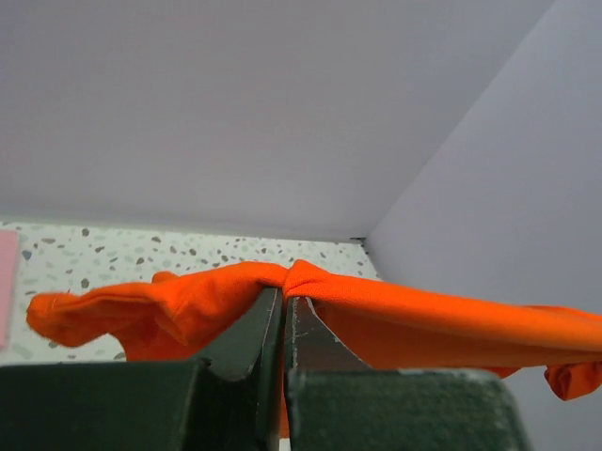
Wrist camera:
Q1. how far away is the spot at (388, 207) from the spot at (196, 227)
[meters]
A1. 0.554 m

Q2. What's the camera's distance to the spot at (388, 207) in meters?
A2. 1.081 m

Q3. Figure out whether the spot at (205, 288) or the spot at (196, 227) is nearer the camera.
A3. The spot at (205, 288)

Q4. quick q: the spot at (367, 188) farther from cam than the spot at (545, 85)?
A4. Yep

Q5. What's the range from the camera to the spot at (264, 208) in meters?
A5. 0.883 m

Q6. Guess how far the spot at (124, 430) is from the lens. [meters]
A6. 0.030 m

